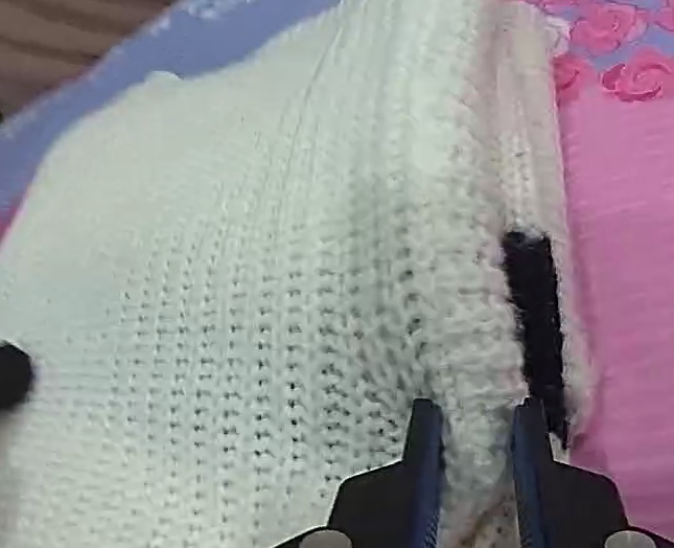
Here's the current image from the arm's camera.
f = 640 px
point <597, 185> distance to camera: 0.184m.
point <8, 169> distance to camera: 0.541m.
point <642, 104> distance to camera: 0.193m.
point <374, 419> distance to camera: 0.133m.
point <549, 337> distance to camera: 0.128m.
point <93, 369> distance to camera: 0.188m.
